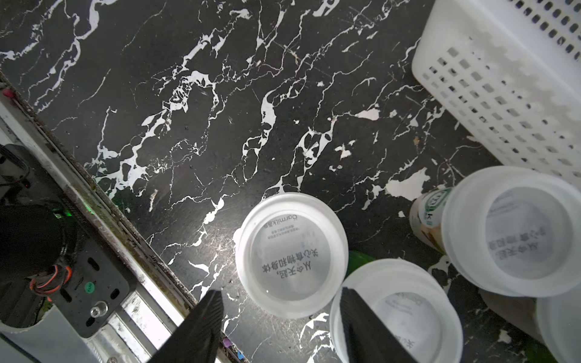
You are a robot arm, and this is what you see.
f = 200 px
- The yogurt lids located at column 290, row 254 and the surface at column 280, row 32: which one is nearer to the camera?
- The yogurt lids located at column 290, row 254.
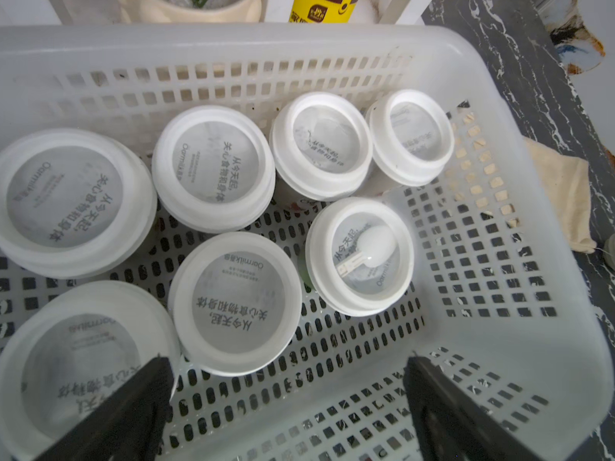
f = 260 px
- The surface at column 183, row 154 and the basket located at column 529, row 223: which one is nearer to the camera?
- The surface at column 183, row 154.
